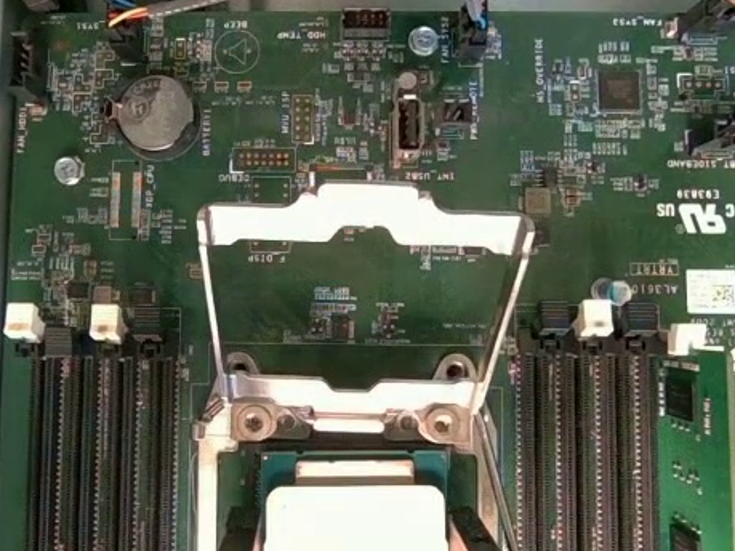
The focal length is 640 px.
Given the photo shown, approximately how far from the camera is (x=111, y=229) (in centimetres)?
16.2

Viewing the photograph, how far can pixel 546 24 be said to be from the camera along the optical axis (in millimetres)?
172

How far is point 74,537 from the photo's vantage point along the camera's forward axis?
6.11 inches

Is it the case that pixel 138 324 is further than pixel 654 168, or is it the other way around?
pixel 654 168

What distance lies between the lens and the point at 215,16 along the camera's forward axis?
0.550ft

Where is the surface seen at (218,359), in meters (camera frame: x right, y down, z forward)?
(-0.038, 0.021, 0.159)

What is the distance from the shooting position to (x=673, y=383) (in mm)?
154

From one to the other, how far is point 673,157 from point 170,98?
132 millimetres

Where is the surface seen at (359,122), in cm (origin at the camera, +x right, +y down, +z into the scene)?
(-0.2, -4.1, 16.8)

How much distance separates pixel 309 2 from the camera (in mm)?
183

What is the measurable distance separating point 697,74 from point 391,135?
8.3 cm

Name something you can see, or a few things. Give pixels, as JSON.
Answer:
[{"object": "cpu cover", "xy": [362, 213]}]

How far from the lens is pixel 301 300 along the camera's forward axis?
0.538ft

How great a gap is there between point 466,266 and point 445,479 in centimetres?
5.3

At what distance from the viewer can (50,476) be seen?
15.5 cm

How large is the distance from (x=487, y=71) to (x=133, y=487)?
14.2 cm

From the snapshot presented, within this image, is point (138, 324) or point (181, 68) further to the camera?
point (181, 68)
